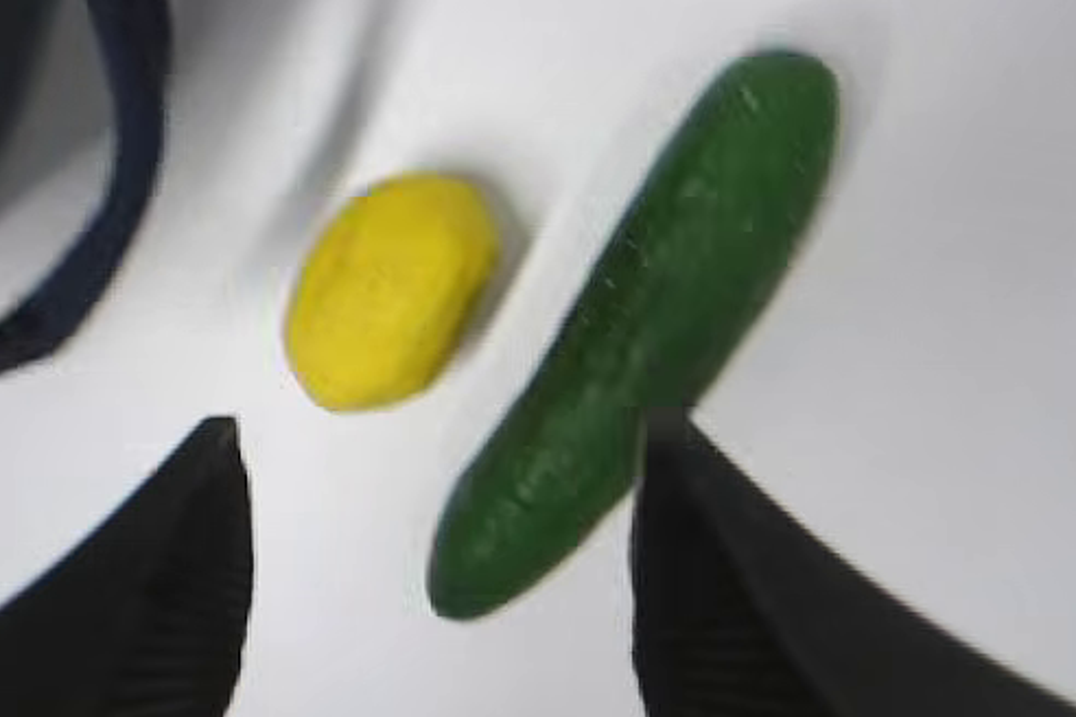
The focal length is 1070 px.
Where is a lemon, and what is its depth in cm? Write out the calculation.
Position in the image: (390, 291)
Edge pixels: (323, 406), (453, 175)
Size in the image = √((453 − 323)² + (406 − 175)²) = 265 px
Physical size ≈ 6.8 cm
Depth = focal length × physical size ÷ size in the image = 1070 × 6.8 ÷ 265 = 27.5 cm
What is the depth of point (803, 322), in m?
0.277
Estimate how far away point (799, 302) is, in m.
0.277
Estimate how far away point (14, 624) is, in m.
0.079
